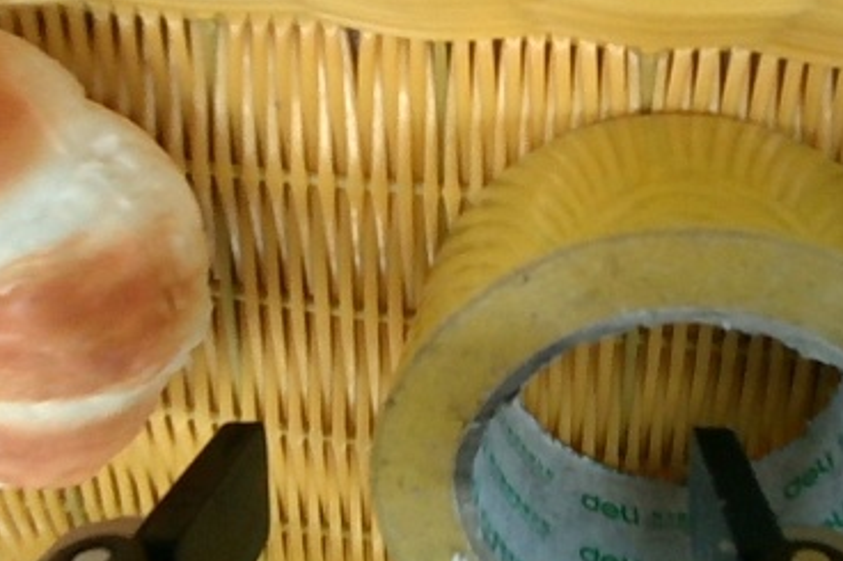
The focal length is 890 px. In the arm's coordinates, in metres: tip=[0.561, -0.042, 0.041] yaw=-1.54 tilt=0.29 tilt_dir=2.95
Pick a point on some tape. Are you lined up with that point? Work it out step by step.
Tape: pixel (548, 557)
Where the gripper would land: (476, 491)
Offset right in the image ≈ 0.013 m
Offset up in the image ≈ -0.024 m
Image right, in the arm's axes = (cos(yaw), sin(yaw)) = (cos(-1.54), sin(-1.54)) = (0.031, -1.000)
Image up, in the arm's axes = (-sin(yaw), cos(yaw)) = (1.000, 0.031)
Move = offset right × image right + offset up × image up = 0.013 × (0.031, -1.000) + (-0.024) × (1.000, 0.031) = (-0.024, -0.014) m
Goal = tip + move = (0.561, -0.042) + (-0.024, -0.014) = (0.537, -0.056) m
Distance to move = √((-0.024)² + (-0.014)²) = 0.028 m
Lined up (within 0.02 m)? 0.028 ≥ 0.02, so no
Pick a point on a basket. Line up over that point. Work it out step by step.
Basket: pixel (344, 30)
Where the gripper would land: (476, 491)
Offset right in the image ≈ -0.028 m
Offset up in the image ≈ 0.078 m
Image right, in the arm's axes = (cos(yaw), sin(yaw)) = (cos(-1.54), sin(-1.54)) = (0.031, -1.000)
Image up, in the arm's axes = (-sin(yaw), cos(yaw)) = (1.000, 0.031)
Move = offset right × image right + offset up × image up = -0.028 × (0.031, -1.000) + 0.078 × (1.000, 0.031) = (0.077, 0.030) m
Goal = tip + move = (0.561, -0.042) + (0.077, 0.030) = (0.638, -0.012) m
Distance to move = √(0.077² + 0.030²) = 0.083 m
Already lined up (within 0.02 m)? 0.083 ≥ 0.02, so no
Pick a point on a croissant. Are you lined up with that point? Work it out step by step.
Croissant: pixel (33, 227)
Where the gripper would land: (476, 491)
Offset right in the image ≈ -0.071 m
Offset up in the image ≈ 0.054 m
Image right, in the arm's axes = (cos(yaw), sin(yaw)) = (cos(-1.54), sin(-1.54)) = (0.031, -1.000)
Image up, in the arm's axes = (-sin(yaw), cos(yaw)) = (1.000, 0.031)
Move = offset right × image right + offset up × image up = -0.071 × (0.031, -1.000) + 0.054 × (1.000, 0.031) = (0.052, 0.073) m
Goal = tip + move = (0.561, -0.042) + (0.052, 0.073) = (0.613, 0.031) m
Distance to move = √(0.052² + 0.073²) = 0.090 m
Lined up (within 0.02 m)? 0.090 ≥ 0.02, so no
